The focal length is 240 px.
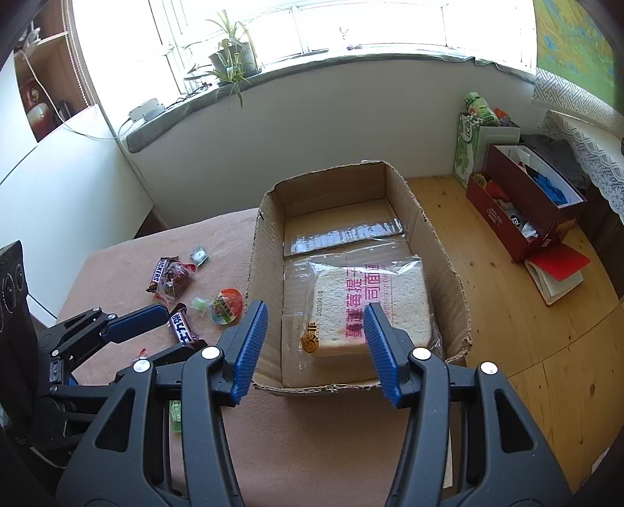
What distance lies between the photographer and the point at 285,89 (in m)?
0.565

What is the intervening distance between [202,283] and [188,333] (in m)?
0.089

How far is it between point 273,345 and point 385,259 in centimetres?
15.5

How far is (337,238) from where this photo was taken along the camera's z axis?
1.007ft

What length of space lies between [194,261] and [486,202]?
0.737m

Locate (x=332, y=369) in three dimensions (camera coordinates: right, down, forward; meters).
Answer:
(0.017, 0.111, 0.197)

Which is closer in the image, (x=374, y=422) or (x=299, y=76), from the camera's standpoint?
(x=374, y=422)

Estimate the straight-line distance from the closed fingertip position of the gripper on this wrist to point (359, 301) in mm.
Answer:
76

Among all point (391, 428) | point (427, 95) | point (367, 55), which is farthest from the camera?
point (427, 95)

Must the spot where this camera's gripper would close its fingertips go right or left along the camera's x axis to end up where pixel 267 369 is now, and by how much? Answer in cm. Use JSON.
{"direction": "left", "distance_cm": 4.1}

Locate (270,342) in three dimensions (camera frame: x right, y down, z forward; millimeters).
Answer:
(-40, 89, 209)

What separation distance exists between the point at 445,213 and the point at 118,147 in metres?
1.170

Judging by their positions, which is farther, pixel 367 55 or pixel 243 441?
pixel 367 55

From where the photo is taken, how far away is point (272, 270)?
26.5cm

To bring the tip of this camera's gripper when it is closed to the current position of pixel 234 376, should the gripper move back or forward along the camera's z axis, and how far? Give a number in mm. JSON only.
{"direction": "back", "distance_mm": 62}

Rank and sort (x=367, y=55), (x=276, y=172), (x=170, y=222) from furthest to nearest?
(x=170, y=222), (x=276, y=172), (x=367, y=55)

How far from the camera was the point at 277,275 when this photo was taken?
27.3 centimetres

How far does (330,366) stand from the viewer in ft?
0.653

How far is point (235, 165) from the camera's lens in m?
0.739

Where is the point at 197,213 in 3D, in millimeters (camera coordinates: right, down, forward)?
(-463, -132, 881)

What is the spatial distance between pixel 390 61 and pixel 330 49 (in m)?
0.698

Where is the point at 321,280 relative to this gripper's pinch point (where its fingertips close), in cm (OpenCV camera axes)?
(0.6, -0.7, 8.2)

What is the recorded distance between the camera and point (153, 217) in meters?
0.876

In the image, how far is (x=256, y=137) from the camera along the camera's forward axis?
2.201ft

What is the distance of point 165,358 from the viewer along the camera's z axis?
110 millimetres

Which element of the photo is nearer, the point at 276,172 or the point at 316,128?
the point at 316,128

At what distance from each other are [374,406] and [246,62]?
29.69 inches
